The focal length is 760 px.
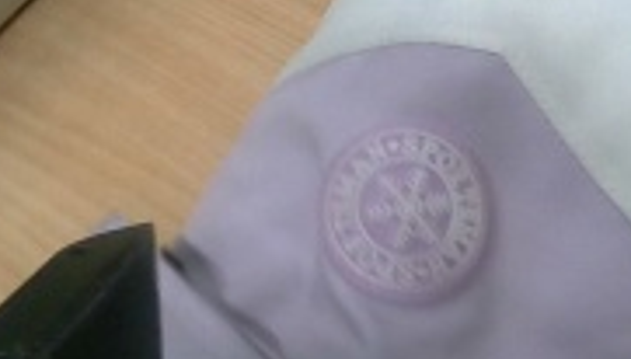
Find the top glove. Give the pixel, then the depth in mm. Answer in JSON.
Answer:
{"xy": [454, 172], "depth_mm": 125}

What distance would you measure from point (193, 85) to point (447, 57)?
13.1cm

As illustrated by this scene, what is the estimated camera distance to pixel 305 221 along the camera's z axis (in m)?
0.132

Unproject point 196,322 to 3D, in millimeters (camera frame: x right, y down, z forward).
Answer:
(-19, 24, 124)

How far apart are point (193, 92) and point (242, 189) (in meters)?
0.112

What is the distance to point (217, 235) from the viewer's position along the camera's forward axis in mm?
142

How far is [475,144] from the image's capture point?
5.06 inches

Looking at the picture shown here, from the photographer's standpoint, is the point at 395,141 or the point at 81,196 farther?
the point at 81,196

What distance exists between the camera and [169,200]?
0.748 feet

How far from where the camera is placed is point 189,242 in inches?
5.74

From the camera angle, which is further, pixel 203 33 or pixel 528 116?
pixel 203 33

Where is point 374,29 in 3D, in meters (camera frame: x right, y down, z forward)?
(0.012, -0.029, 0.148)

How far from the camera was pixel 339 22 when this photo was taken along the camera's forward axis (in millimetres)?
156

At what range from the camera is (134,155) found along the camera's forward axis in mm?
240

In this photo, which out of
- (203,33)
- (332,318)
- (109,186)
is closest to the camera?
(332,318)

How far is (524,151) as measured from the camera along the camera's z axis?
0.129 m

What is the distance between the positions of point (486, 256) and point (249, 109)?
13.1cm
